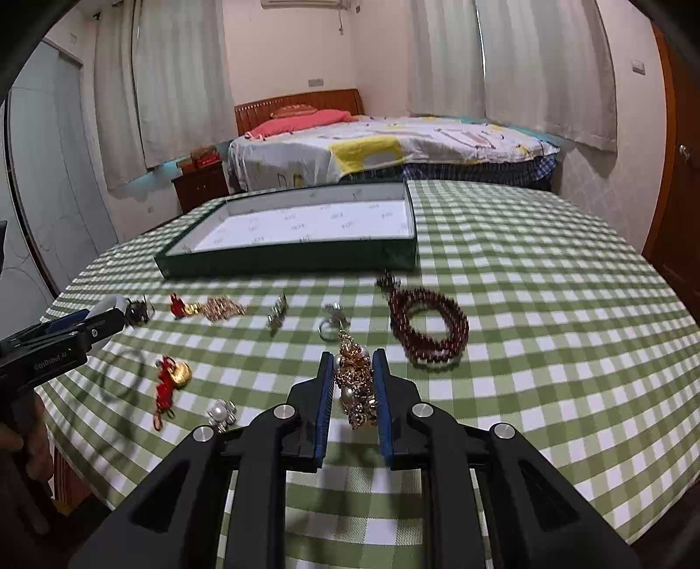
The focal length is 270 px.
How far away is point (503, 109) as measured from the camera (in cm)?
120.0

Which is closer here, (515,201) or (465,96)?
(515,201)

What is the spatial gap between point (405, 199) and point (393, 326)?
0.248 m

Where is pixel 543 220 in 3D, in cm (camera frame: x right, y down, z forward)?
(29.4, -11.3, 32.8)

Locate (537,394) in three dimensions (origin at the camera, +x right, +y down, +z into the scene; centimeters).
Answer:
(11.6, 6.3, 13.1)

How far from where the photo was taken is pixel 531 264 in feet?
0.790

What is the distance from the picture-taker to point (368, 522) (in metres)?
0.093

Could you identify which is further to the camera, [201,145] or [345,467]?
[201,145]

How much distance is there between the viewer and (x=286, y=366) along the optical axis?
0.178 metres

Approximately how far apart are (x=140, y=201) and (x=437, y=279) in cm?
275.7

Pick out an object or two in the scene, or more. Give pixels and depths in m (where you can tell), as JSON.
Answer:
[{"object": "gold brooch", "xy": [355, 384], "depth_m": 0.122}, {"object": "ring", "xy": [327, 328]}, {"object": "silver clip", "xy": [277, 316], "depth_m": 0.218}, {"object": "bead bracelet", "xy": [430, 326]}, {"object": "gold chain", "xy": [221, 308]}, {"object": "red charm", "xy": [169, 378], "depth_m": 0.162}]

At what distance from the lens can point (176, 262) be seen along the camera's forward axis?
279 mm

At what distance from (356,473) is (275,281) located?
19.9 centimetres

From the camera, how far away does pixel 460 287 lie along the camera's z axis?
225mm

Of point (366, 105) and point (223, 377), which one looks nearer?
point (223, 377)

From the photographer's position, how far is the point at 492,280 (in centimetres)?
22.7

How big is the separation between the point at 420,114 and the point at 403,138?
5.212 ft

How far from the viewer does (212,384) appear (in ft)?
0.552
